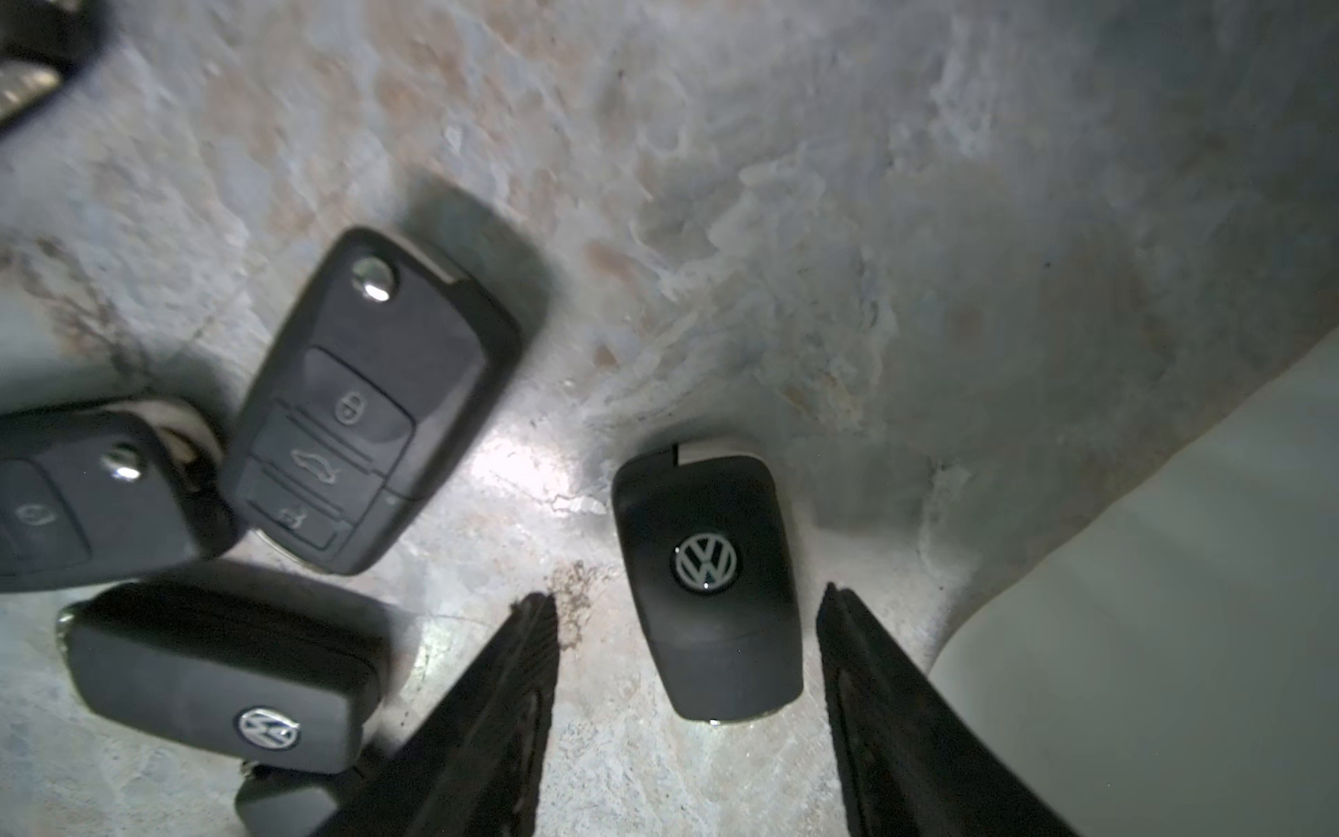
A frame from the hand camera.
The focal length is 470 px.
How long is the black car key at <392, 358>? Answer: Approx. 6.2 cm.
